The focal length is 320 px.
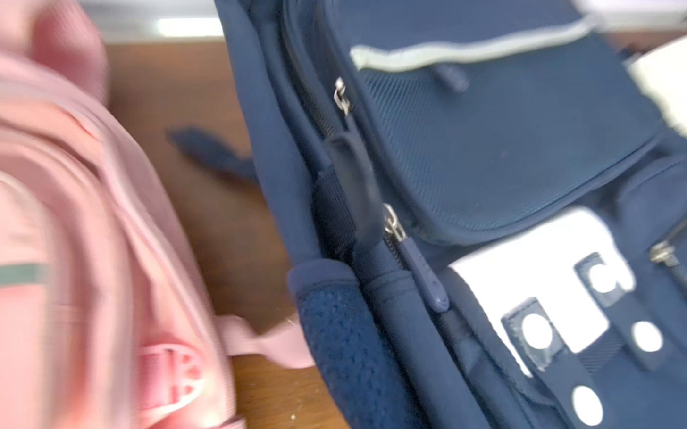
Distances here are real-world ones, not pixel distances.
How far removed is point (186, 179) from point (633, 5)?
539mm

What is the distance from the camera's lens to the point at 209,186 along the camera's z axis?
25.9 cm

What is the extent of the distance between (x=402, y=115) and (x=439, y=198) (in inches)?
1.51

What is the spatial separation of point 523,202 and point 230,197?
20.5 centimetres

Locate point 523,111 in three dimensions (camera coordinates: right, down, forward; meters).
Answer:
(0.097, -0.051, 0.165)

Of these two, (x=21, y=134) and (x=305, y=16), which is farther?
(x=21, y=134)

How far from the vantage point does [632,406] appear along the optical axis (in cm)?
12.8

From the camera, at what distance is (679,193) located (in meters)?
0.196

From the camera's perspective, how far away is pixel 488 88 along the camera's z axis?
16.3 centimetres

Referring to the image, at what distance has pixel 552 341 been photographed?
126 millimetres

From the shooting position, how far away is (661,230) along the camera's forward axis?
0.597 ft

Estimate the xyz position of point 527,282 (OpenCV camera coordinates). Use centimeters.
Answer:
(8.6, 3.0, 13.6)

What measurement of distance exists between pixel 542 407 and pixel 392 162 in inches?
4.39

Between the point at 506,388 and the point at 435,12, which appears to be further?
the point at 435,12

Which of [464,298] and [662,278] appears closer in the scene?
[464,298]

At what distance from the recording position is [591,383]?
125 mm

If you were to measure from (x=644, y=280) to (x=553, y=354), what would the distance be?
0.100 metres

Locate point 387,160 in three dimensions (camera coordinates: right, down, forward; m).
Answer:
(0.019, -0.020, 0.133)

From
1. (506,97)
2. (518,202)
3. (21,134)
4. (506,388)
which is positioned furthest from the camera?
(21,134)

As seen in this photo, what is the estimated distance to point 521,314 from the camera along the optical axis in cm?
12.6

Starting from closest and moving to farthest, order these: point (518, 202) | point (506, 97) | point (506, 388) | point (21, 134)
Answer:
point (506, 388), point (518, 202), point (506, 97), point (21, 134)

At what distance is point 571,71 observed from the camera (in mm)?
190

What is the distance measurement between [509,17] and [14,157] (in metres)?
0.276
